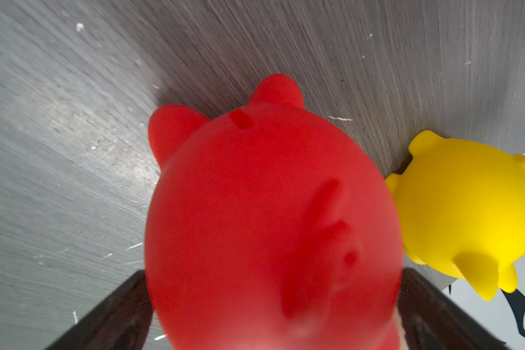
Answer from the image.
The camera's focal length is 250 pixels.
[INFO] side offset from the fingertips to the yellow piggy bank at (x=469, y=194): right by 14.8 cm
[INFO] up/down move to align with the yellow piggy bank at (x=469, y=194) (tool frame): down by 2.7 cm
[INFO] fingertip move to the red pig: right by 0.1 cm; up by 3.4 cm; back by 1.0 cm
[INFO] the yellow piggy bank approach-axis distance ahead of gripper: 8.6 cm
